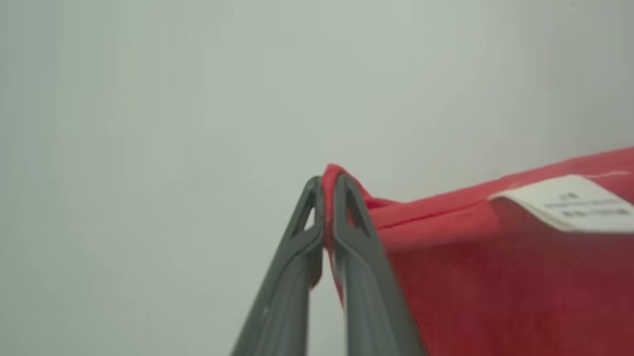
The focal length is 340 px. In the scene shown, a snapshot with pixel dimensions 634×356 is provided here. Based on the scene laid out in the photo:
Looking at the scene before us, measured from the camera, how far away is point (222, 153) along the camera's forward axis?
1.596ft

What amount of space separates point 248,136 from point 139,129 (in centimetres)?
14.9

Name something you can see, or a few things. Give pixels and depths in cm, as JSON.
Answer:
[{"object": "hazy pale wall", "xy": [87, 52], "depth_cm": 46.1}]

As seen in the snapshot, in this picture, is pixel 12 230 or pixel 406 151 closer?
pixel 12 230

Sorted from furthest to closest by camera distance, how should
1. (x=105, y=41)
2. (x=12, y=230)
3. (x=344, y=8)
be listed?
(x=344, y=8) > (x=105, y=41) > (x=12, y=230)

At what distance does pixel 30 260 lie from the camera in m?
0.398

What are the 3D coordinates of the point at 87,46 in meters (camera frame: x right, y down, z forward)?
(-0.319, -0.183, 0.462)

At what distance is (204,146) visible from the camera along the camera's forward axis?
48.2cm

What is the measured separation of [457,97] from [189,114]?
1.474 feet

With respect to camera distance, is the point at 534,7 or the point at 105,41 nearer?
the point at 105,41

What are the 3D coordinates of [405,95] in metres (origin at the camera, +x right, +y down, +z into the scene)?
(0.151, -0.142, 0.571)

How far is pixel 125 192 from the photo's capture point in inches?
17.51

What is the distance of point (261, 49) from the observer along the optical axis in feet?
1.711

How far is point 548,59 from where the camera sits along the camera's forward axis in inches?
24.99

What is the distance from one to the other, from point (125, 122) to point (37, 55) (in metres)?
0.148

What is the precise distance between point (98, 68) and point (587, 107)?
34.23 inches

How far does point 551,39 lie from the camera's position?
25.12 inches

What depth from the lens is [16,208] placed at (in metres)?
0.413
